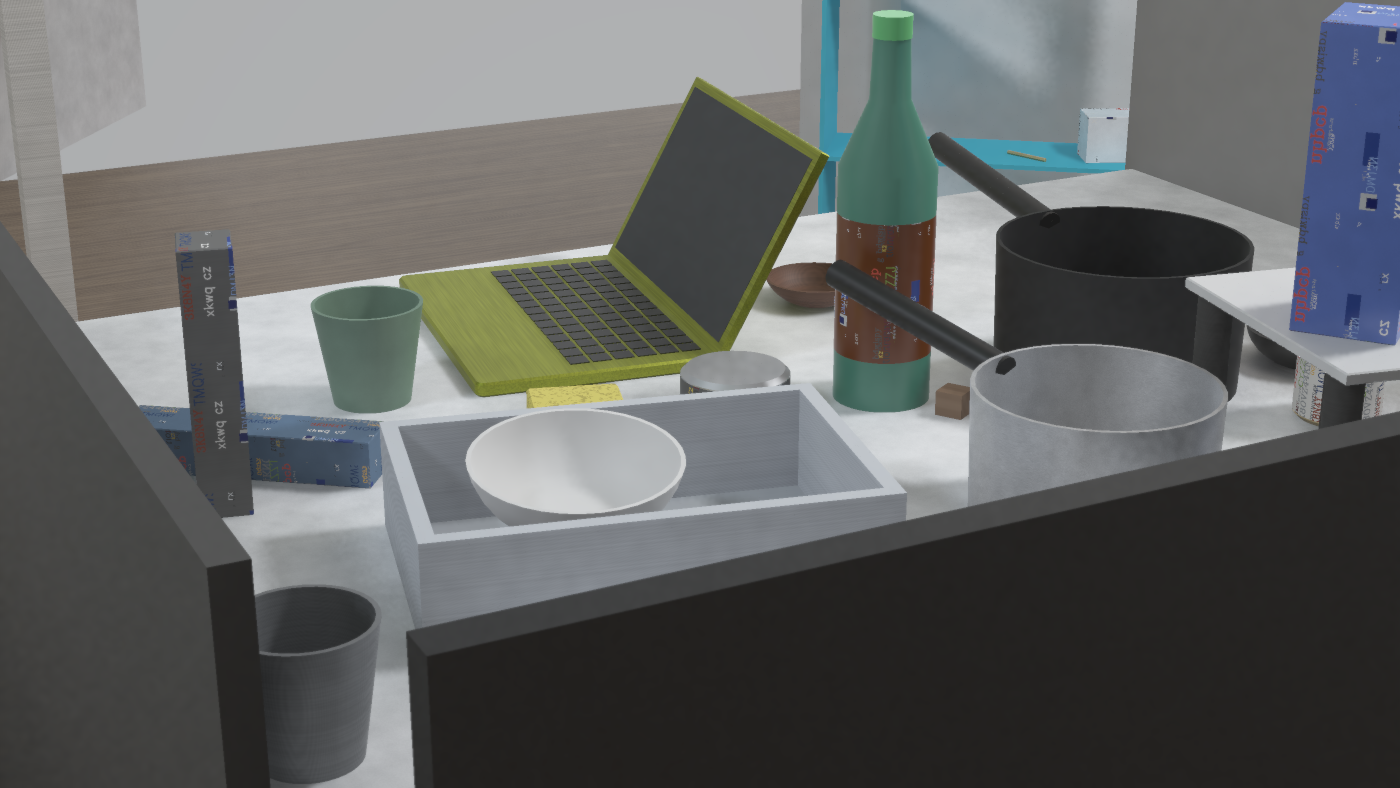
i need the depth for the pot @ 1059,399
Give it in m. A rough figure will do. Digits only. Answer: 1.5
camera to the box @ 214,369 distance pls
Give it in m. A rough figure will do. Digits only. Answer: 1.4
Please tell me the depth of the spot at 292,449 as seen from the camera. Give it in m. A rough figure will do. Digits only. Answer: 1.5
